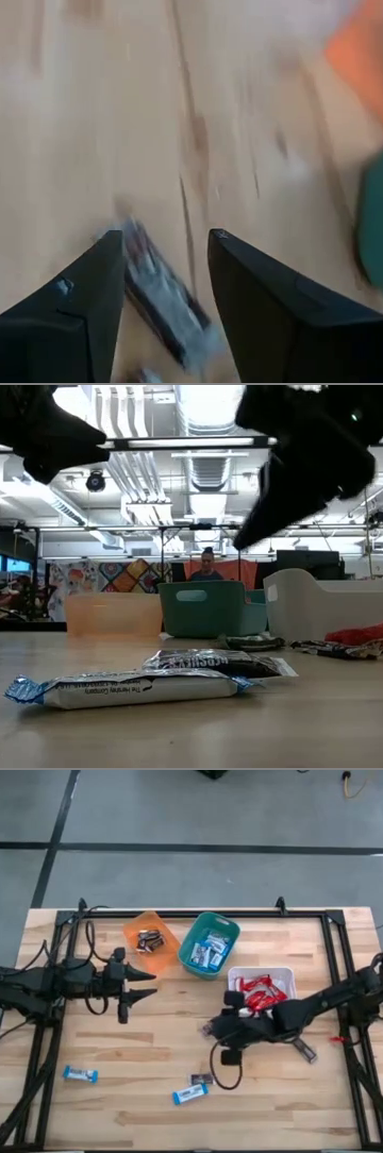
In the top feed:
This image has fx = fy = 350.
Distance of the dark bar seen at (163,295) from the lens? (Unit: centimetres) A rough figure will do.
Approximately 19 cm
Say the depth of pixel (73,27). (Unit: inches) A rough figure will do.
Approximately 9 in
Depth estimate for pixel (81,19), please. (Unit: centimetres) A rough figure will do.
Approximately 23 cm
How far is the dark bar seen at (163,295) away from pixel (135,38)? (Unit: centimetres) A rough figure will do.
Approximately 18 cm
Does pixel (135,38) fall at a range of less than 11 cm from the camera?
No
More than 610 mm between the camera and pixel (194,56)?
No
